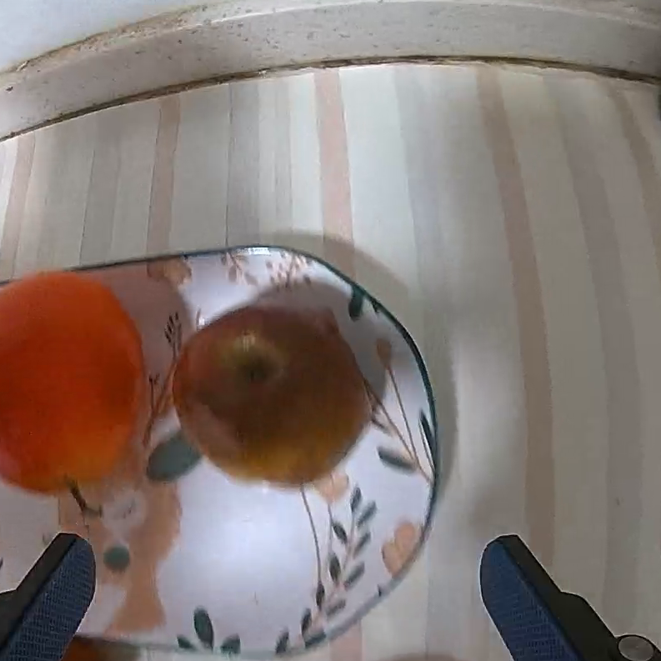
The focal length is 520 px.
Once the image is turned upside down by a half-turn rotation, is the large orange at column 47, row 378 on the right or left of the reddish-brown apple?
A: right B: left
A

If this photo were flipped left-to-right, would the reddish-brown apple appear to the right or left of the large orange at column 47, row 378?
A: left B: right
A

